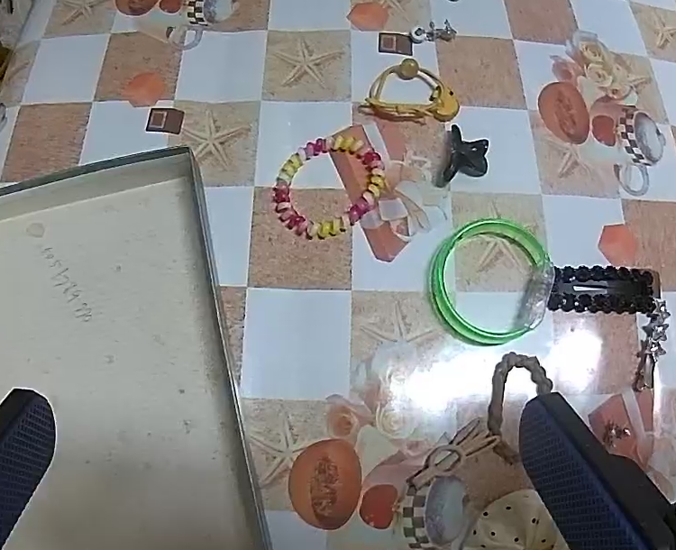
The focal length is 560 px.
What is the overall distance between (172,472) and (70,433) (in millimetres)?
67

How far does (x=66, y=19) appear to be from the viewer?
0.38 m

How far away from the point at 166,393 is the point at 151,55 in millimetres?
244

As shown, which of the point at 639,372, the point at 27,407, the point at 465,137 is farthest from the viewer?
the point at 465,137

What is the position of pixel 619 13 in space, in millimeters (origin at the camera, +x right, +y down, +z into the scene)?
(251, -219, 400)

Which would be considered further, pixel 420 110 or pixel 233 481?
pixel 420 110

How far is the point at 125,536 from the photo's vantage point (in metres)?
0.28

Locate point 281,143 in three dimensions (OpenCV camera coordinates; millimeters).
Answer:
(-36, -86, 357)

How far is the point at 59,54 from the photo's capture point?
372mm

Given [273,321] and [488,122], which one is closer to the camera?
[273,321]

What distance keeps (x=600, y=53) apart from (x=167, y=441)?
420 mm

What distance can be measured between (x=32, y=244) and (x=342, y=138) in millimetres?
218

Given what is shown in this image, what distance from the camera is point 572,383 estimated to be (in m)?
0.32

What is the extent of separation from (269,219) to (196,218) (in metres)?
0.05

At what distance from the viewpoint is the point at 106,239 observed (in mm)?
329

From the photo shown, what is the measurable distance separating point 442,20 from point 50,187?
30.7cm

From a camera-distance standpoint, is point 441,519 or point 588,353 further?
point 588,353

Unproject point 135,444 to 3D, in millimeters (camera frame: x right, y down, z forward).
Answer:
(-115, 100, 297)

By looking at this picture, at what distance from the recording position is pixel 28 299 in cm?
31.5

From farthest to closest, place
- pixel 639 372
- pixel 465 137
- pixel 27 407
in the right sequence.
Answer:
pixel 465 137 → pixel 639 372 → pixel 27 407

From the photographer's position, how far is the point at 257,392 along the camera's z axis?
0.31 m

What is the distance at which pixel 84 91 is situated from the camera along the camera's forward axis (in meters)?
0.36

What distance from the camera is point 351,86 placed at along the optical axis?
0.37 m
